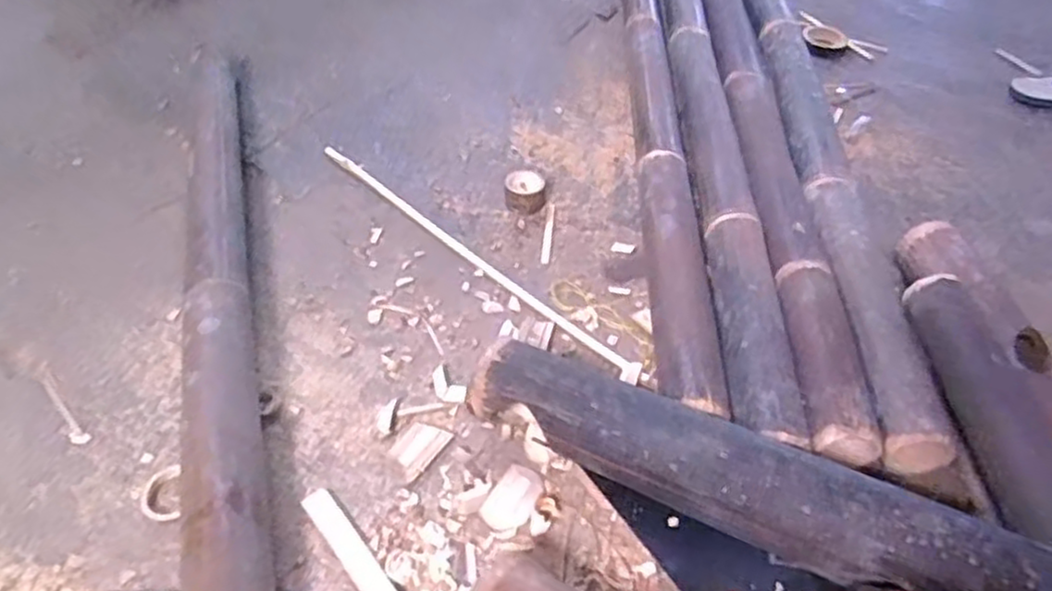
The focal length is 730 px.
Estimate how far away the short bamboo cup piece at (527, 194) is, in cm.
96.8
